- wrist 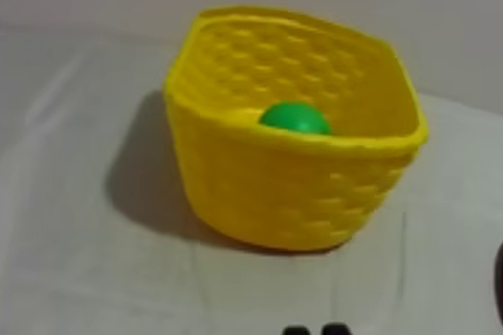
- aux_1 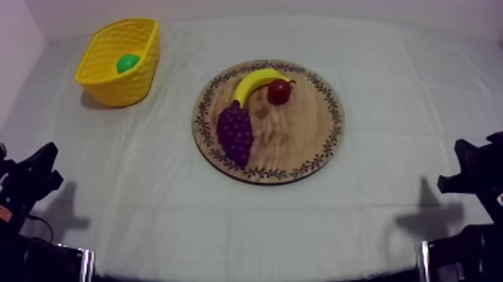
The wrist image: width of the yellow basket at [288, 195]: 6.8 inches.
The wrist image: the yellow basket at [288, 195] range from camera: 14.2 inches.
